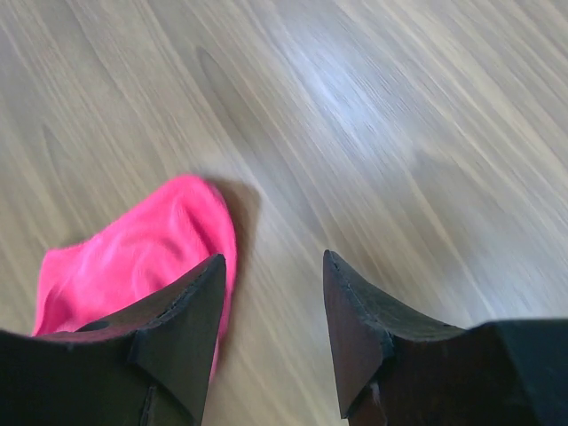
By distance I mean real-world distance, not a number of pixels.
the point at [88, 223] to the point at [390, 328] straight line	11 inches
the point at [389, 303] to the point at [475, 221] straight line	5 inches
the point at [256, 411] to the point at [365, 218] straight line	6 inches
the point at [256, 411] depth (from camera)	9 inches
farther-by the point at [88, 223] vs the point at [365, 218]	3 inches
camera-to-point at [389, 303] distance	4 inches
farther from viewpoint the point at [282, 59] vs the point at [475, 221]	the point at [282, 59]
